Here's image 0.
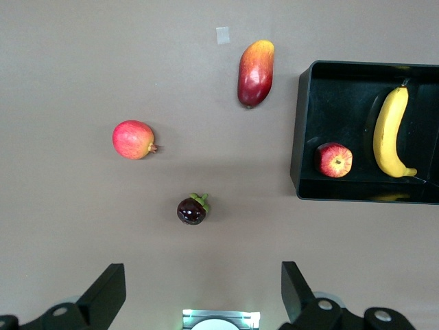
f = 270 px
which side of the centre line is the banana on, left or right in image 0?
right
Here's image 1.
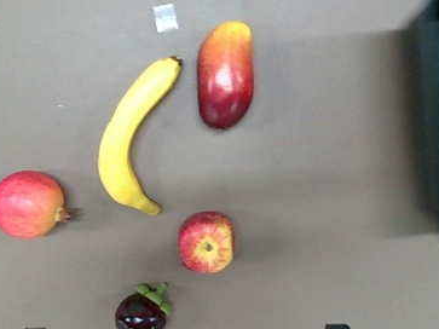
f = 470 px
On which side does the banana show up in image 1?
left
